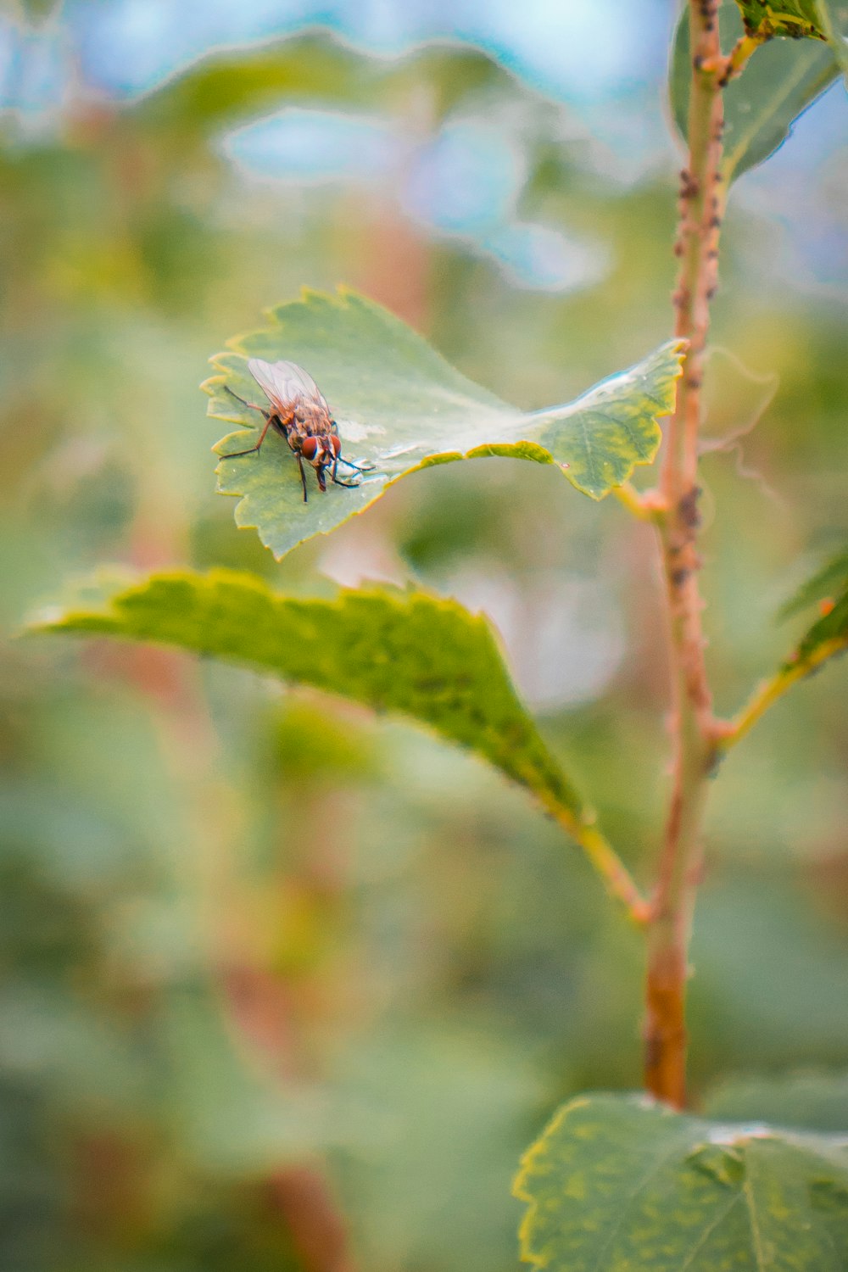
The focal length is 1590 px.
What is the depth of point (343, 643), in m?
0.097
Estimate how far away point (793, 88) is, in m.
0.093
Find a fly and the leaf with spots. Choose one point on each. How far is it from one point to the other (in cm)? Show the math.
Fly: at (298, 420), depth ~ 8.5 cm
Leaf with spots: at (343, 658), depth ~ 9.8 cm
Difference in the image plane ~ 1.3 cm
Depth difference = 9.8 - 8.5 = 1.3 cm
Straight-line distance = sqrt(difference in the image plane**2 + depth difference**2) = sqrt(1.3**2 + 1.3**2) = 1.8 cm
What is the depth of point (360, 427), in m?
0.085
